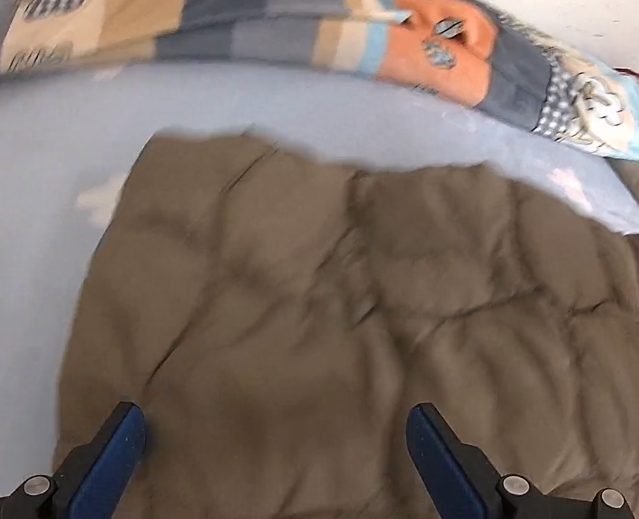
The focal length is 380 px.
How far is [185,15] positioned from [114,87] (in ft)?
0.447

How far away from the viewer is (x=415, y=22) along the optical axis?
1.536 feet

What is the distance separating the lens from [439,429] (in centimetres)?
9.2

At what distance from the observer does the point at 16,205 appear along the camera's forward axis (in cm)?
26.3

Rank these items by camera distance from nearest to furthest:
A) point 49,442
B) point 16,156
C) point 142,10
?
point 49,442
point 16,156
point 142,10

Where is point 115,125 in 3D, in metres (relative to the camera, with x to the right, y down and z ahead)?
(-0.216, -0.154, 0.352)

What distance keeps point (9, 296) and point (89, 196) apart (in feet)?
0.373

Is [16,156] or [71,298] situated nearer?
[71,298]

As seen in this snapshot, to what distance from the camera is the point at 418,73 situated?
48.5 cm

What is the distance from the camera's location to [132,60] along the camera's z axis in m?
0.438

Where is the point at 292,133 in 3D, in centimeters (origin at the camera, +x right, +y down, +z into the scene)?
(-2.6, -13.4, 38.7)

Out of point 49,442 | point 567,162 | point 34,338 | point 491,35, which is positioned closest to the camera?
point 49,442

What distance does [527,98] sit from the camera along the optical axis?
0.508 meters

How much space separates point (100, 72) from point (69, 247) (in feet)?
1.104

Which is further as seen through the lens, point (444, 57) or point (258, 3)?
point (444, 57)

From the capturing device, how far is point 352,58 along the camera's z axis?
0.471m

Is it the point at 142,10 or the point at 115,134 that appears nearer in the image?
the point at 115,134

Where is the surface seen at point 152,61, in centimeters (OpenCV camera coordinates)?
(-22.7, -29.2, 44.9)

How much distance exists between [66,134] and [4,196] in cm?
10.4

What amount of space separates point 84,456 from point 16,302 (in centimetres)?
21.7

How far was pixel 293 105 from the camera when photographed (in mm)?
425

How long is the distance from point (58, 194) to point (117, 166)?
0.205ft

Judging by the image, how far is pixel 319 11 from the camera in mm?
436
